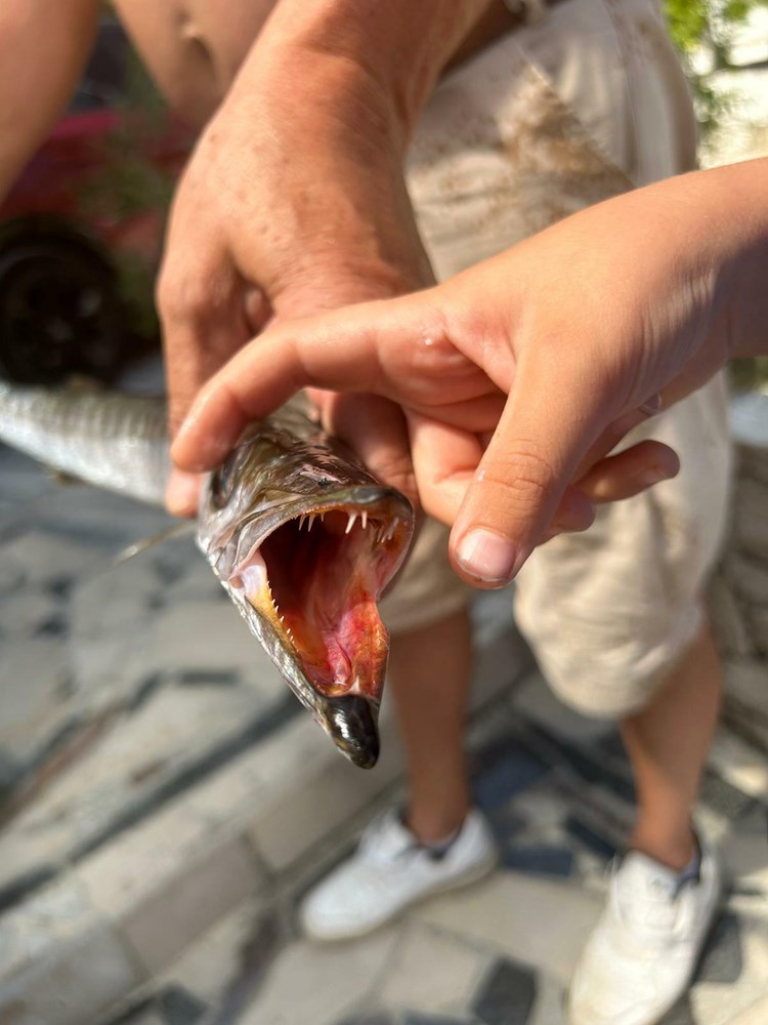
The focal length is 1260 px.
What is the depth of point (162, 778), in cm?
144.0
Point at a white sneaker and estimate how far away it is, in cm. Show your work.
Pixel: (393, 875)
Opposite edges: (299, 918), (489, 832)
Span in the image = √((489 - 299)² + (918 - 832)²) = 209 px
Physical span ≈ 22.0 cm
Depth = focal length · physical span / span in the image = 1260 · 22.0 / 209 = 132.6 cm
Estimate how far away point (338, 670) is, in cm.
74.2
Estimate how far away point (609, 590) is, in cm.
104.9
